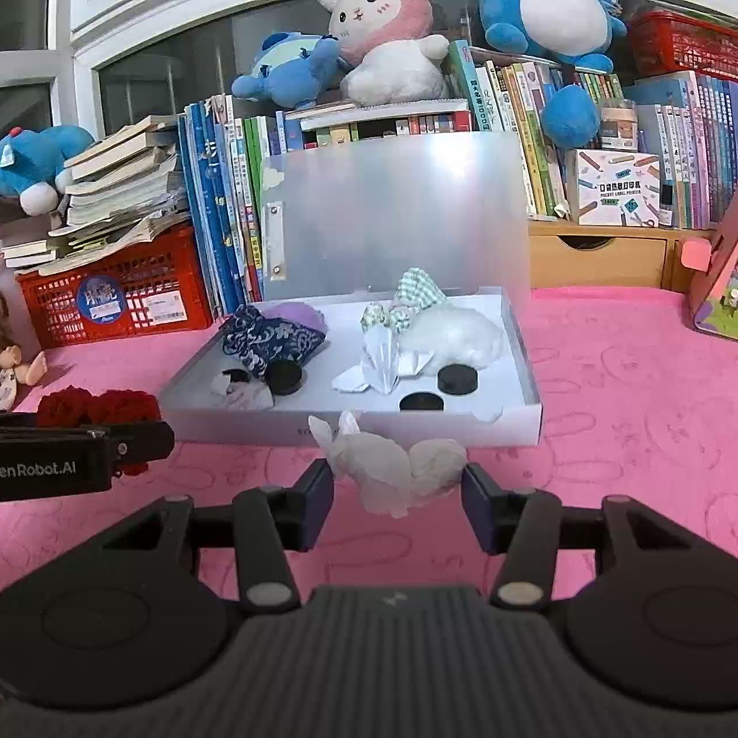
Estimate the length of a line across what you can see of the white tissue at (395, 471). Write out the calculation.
Actual size ≈ 4.4 cm
Opposite edges: (325, 452), (451, 487)
Apparent size = √((451 - 325)² + (487 - 452)²) = 131 px
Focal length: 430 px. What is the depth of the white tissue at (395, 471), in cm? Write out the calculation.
Distance = focal length × actual size / apparent size = 430 × 4.4 / 131 = 14.4 cm
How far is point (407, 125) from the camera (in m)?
0.47
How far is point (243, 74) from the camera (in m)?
0.65
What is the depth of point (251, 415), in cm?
29.7
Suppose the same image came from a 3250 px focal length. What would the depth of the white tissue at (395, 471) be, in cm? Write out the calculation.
Distance = focal length × actual size / apparent size = 3250 × 4.4 / 131 = 109.2 cm
